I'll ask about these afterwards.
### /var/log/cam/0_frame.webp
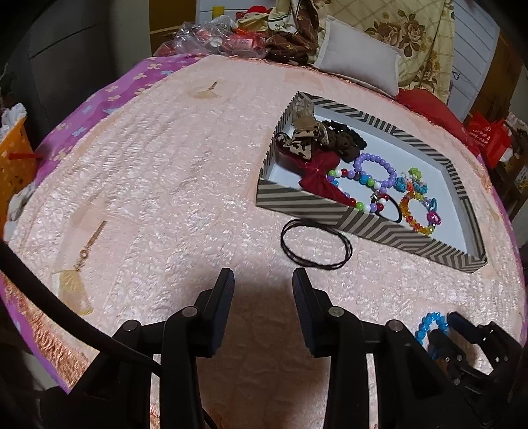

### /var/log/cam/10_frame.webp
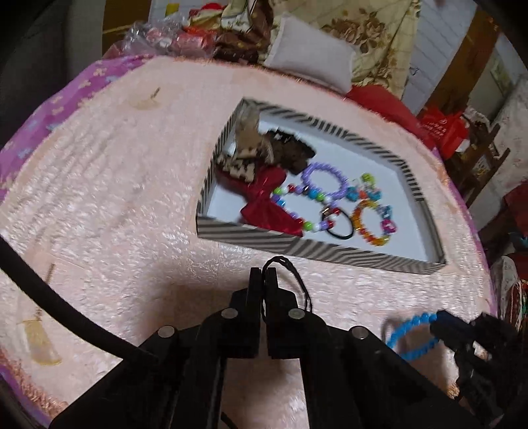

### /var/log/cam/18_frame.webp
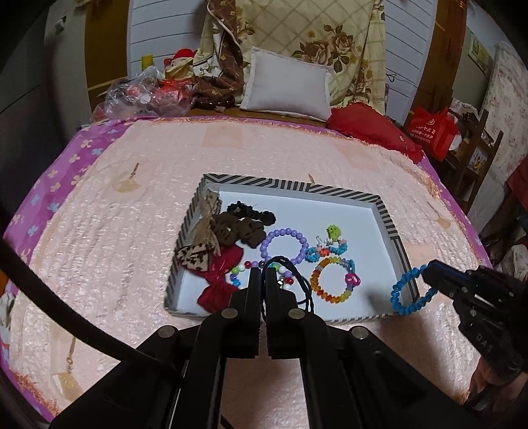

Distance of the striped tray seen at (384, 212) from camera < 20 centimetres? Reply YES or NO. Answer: NO.
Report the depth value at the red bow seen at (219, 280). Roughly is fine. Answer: 22 centimetres.
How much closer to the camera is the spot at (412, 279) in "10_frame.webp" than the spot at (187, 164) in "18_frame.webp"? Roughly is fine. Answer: 19 centimetres.
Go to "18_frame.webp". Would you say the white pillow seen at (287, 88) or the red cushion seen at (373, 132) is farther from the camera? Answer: The white pillow.
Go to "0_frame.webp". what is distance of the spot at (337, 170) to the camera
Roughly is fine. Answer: 22 centimetres.
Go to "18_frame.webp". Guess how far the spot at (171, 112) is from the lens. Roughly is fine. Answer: 64 centimetres.
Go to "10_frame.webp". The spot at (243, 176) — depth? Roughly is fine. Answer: 19 centimetres.
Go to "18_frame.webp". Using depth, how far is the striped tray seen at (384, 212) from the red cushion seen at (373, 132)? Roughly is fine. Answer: 47 centimetres.
